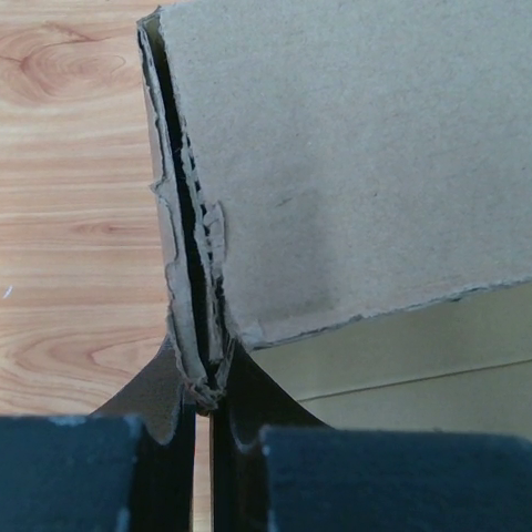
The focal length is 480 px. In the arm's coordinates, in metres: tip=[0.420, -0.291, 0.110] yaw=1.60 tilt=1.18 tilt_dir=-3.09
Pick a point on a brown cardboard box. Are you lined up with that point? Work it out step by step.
Brown cardboard box: at (413, 150)
Spot straight below the gripper: (212, 358)
Error right in the image ≈ 0.034 m
Error up in the image ≈ 0.012 m
Image right, in the arm's axes = (cos(yaw), sin(yaw)) = (cos(1.60), sin(1.60)) = (-0.029, 1.000)
Image up, in the arm's axes = (-sin(yaw), cos(yaw)) = (-1.000, -0.029)
Move = error right * image right + error up * image up = 0.034 * (-0.029, 1.000) + 0.012 * (-1.000, -0.029) = (-0.013, 0.034) m
Goal = tip + move = (0.420, -0.291) + (-0.013, 0.034) = (0.407, -0.257) m
Distance to move = sqrt((-0.013)^2 + 0.034^2) = 0.036 m
Lined up (within 0.02 m)? 0.036 >= 0.02, so no
